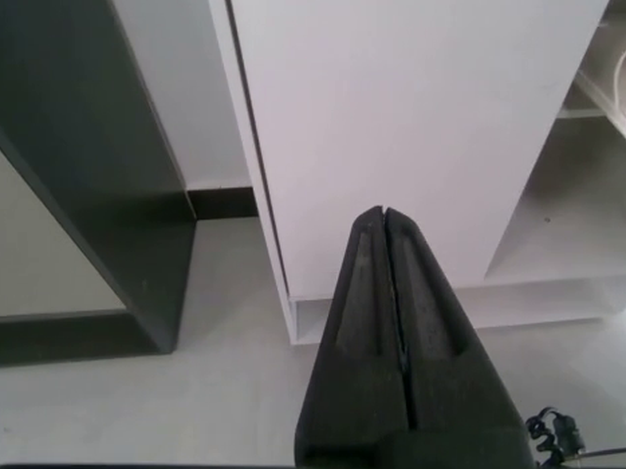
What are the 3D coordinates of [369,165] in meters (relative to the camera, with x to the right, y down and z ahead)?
(0.038, -0.045, 0.286)

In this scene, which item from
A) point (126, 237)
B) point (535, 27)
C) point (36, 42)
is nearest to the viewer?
point (535, 27)

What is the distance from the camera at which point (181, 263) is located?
0.55 meters

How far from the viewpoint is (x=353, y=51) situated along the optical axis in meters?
0.23

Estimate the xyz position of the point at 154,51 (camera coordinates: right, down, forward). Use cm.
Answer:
(-15.4, -18.0, 44.5)

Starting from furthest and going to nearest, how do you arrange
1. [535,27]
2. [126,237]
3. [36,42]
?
[126,237] → [36,42] → [535,27]

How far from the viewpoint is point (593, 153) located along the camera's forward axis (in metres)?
0.49

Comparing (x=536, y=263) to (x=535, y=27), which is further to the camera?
(x=536, y=263)

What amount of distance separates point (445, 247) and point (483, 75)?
16.0cm

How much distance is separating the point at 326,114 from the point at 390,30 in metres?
0.06

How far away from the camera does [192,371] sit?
490 millimetres

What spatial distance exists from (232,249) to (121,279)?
0.693 feet

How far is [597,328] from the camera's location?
485 mm

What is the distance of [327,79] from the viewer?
0.777ft

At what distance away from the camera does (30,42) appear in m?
0.29

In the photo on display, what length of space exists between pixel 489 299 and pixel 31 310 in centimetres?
46.5

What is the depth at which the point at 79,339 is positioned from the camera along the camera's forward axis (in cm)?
49.5

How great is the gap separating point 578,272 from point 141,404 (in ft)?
1.53

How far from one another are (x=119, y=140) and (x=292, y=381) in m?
0.30

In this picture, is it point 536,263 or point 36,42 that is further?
point 536,263

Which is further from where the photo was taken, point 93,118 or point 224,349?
point 224,349

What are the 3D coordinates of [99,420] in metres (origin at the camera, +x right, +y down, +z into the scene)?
(-0.219, 0.192, 0.464)

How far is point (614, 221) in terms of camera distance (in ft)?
1.43
